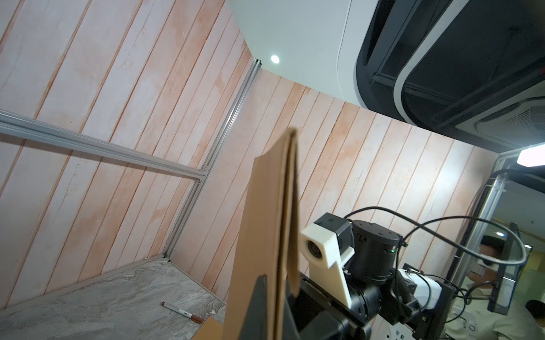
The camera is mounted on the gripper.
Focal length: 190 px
* **pixel x=455, y=227 camera depth:** 0.69 m
* **depth of pixel x=432, y=212:** 0.72 m
* **pixel x=332, y=306-pixel x=220, y=116 closer to camera:** pixel x=332, y=306
* **farther from viewpoint pixel x=96, y=96 vs pixel x=196, y=252:** pixel x=196, y=252
* **pixel x=455, y=227 to pixel x=432, y=212 dist:** 0.08 m
* **camera range to pixel x=41, y=34:** 0.33 m
